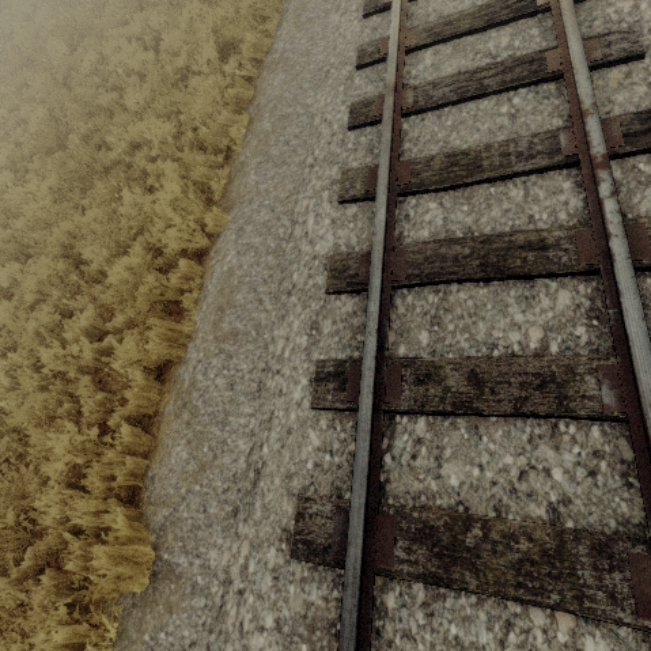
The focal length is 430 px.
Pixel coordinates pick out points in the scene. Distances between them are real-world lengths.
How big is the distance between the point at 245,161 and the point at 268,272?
2.01 m

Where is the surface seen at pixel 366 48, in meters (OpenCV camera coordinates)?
(0.46, -3.25, 4.99)

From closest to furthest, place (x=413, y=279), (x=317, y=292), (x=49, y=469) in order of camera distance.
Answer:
(x=413, y=279) < (x=317, y=292) < (x=49, y=469)

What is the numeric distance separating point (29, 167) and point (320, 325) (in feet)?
26.1

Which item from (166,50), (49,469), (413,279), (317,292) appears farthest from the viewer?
(166,50)

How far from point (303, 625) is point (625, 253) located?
3.03 m

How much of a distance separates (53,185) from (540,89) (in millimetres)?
7374

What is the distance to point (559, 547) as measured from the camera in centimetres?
249

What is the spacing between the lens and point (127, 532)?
3495 millimetres

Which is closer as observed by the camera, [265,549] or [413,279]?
[265,549]

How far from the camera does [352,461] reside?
3086 mm

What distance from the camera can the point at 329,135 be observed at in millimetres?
4668

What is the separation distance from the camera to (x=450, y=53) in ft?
14.9

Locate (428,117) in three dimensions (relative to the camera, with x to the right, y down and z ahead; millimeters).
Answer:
(988, -2028, 4241)

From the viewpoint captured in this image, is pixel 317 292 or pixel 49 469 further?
pixel 49 469

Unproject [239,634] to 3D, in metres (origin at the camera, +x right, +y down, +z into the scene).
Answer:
(-0.57, 2.00, 2.89)

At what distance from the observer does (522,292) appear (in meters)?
3.20

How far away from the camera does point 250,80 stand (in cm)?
679

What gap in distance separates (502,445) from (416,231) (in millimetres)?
1797

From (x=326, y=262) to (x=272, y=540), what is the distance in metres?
2.25

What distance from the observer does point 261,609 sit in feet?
9.47

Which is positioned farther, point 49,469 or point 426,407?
point 49,469

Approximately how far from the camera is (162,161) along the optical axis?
6.54m
